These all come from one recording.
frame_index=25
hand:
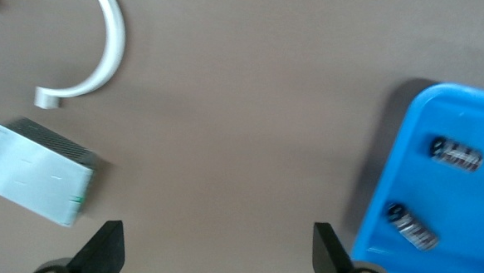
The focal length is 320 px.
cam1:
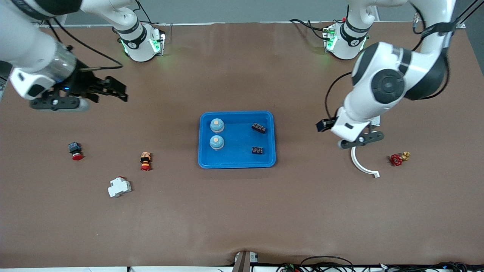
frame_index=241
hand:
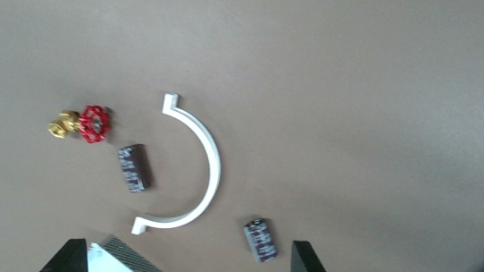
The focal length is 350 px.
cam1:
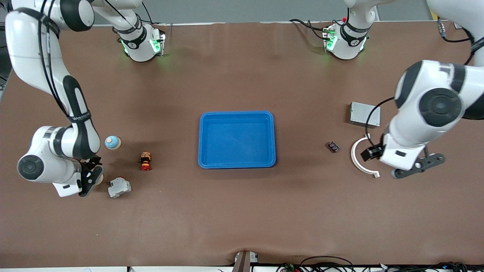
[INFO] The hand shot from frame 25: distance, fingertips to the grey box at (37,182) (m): 0.349
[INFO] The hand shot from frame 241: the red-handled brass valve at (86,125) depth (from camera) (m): 0.445
